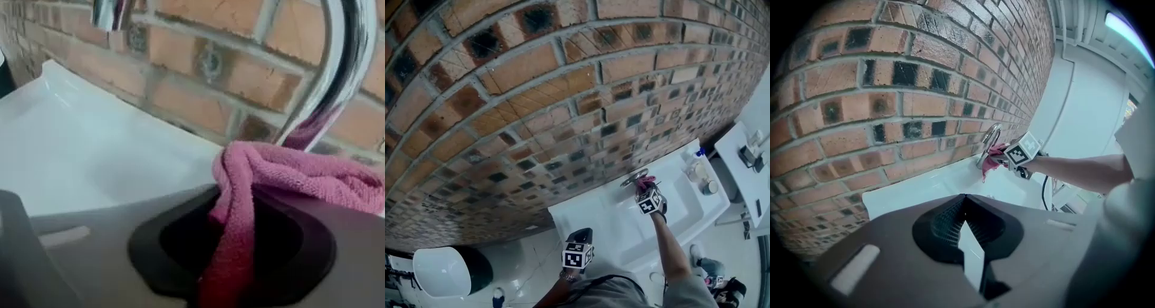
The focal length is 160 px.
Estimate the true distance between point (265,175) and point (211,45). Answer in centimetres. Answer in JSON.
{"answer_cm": 12.1}
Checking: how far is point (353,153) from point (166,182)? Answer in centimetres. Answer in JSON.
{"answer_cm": 23.5}
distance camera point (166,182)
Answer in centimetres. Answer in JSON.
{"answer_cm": 21.3}
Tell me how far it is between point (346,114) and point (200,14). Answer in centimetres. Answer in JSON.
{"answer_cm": 17.4}
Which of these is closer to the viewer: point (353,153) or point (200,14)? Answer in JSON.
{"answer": "point (200,14)"}
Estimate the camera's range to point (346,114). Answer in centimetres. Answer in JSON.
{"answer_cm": 10.7}
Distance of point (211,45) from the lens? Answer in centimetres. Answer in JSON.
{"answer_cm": 12.4}
